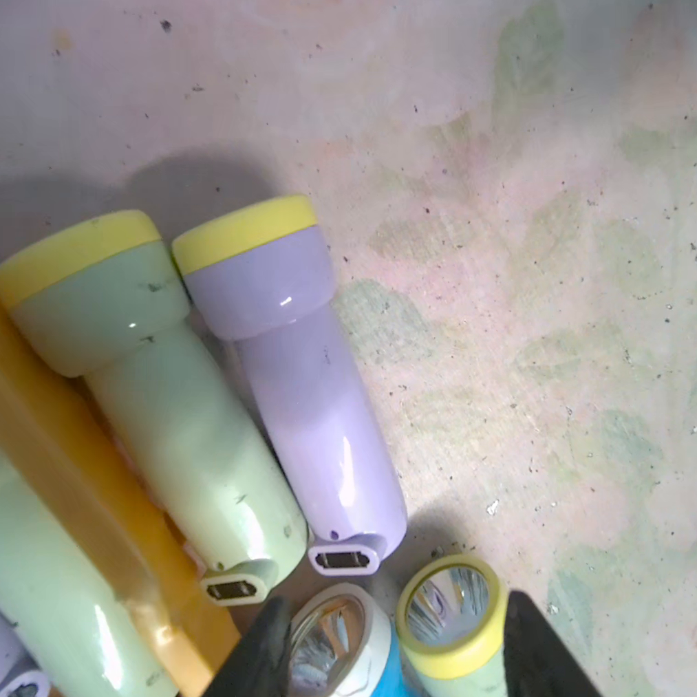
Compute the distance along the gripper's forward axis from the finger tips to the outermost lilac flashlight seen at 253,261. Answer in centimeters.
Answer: Approx. 7 centimeters.
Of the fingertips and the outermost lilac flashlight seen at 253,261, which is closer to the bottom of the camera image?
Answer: The fingertips.
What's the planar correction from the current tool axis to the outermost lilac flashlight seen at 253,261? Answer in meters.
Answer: 0.04 meters to the left, then 0.05 meters up.
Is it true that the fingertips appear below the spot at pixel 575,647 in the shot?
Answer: No.
